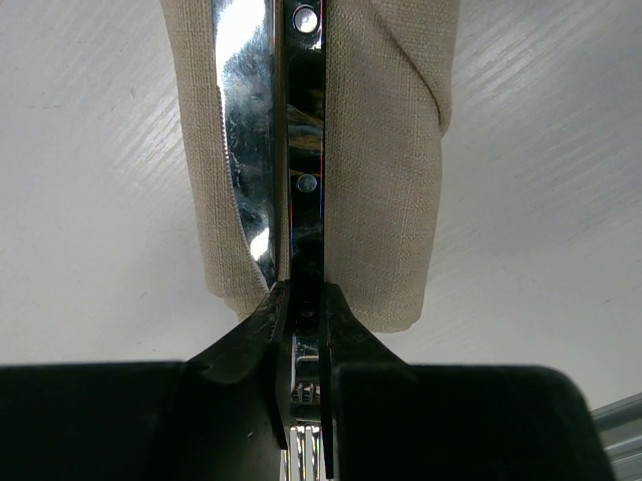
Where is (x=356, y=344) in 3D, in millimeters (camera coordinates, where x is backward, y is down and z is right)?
(-85, 21, 7)

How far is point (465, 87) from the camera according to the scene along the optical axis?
0.13 meters

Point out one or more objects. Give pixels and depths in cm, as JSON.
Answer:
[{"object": "fork", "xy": [305, 186], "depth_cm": 11.8}, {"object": "knife", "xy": [246, 120], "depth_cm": 12.2}, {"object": "case", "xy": [386, 180], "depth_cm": 12.8}]

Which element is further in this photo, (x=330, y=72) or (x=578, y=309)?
(x=578, y=309)

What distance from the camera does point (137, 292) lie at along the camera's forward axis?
0.19 meters

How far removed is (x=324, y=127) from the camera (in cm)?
11.1

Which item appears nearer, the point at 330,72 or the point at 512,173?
the point at 330,72

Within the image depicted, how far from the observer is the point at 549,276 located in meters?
0.17

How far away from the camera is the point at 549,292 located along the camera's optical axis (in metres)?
0.18

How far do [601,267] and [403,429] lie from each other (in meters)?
0.18

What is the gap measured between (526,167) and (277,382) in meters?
0.12

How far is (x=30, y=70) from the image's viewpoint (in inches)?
5.32

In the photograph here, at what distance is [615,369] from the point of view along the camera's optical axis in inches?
7.91

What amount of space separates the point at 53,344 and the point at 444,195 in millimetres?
214

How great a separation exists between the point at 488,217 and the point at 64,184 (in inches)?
6.78

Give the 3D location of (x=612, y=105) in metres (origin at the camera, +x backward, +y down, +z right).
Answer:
(-0.133, -0.048, 0.099)

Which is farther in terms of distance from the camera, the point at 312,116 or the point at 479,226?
the point at 479,226

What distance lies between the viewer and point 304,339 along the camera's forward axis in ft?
0.44
